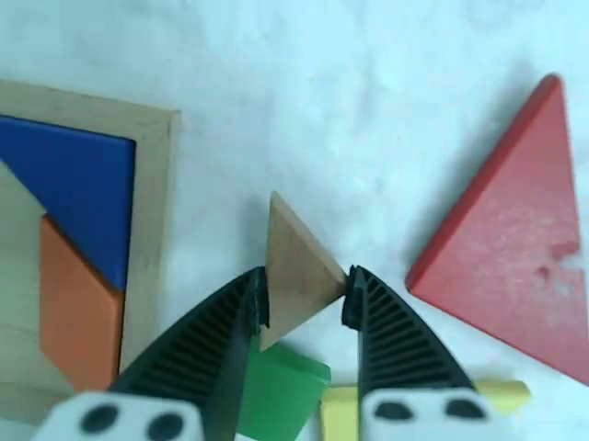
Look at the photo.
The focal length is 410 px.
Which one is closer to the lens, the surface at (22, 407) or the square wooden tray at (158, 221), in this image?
the square wooden tray at (158, 221)

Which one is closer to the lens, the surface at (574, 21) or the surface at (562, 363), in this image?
the surface at (574, 21)

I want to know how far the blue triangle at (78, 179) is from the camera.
around 0.113 meters

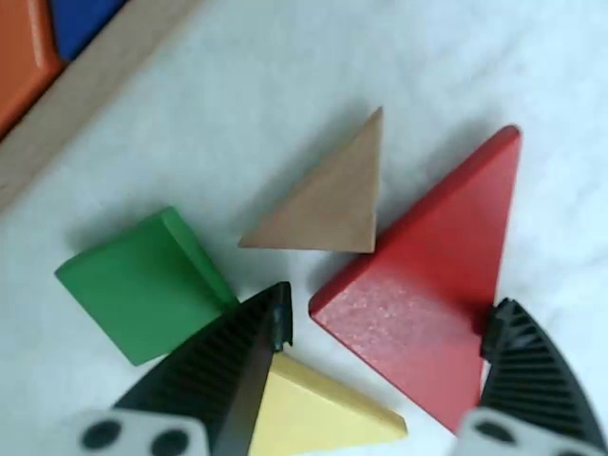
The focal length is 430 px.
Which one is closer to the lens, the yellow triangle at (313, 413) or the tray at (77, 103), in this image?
the tray

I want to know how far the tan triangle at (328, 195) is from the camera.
around 0.099 meters

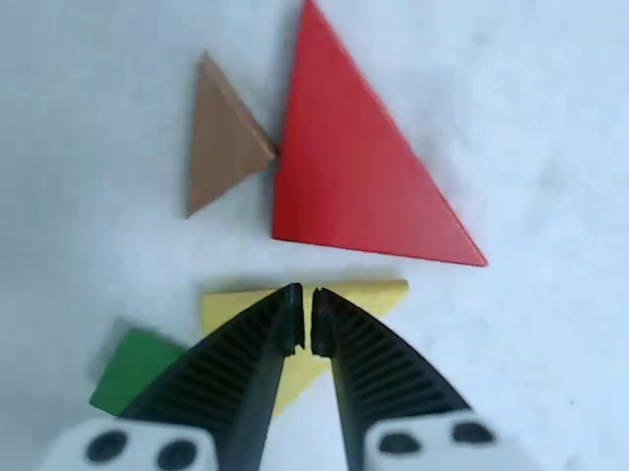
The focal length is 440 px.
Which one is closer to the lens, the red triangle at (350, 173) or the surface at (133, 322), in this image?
the red triangle at (350, 173)

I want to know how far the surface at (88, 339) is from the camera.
around 0.158 meters

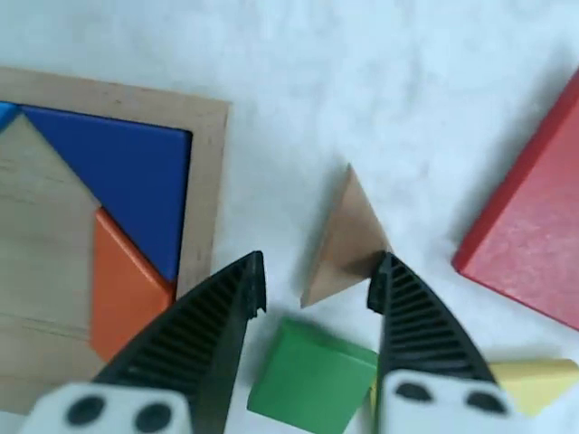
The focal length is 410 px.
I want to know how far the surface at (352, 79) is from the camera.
around 0.113 meters

